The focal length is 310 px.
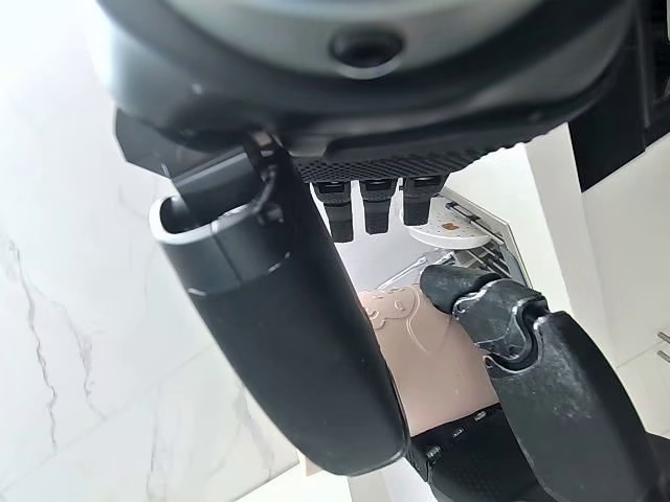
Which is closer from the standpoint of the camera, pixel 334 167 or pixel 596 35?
pixel 596 35

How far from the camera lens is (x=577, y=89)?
0.05 metres

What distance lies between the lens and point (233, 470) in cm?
67.0

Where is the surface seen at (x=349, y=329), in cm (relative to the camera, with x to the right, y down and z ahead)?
(0.4, 1.6, 7.2)

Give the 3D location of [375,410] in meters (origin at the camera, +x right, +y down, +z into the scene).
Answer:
(0.011, 0.039, 0.081)

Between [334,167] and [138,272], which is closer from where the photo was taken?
[334,167]

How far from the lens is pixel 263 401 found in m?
0.07

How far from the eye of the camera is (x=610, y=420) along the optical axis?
0.318 ft

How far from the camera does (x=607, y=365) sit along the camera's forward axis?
0.342ft

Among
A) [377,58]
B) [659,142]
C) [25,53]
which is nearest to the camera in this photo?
[377,58]

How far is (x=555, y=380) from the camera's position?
0.10 m

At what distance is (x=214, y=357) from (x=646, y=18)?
750mm

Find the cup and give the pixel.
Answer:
(431,360)

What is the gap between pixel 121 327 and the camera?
23.26 inches

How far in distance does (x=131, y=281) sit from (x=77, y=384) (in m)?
0.22

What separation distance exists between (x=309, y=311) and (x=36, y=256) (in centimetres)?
71.0

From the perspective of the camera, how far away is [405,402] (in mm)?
149

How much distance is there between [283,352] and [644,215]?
506 millimetres
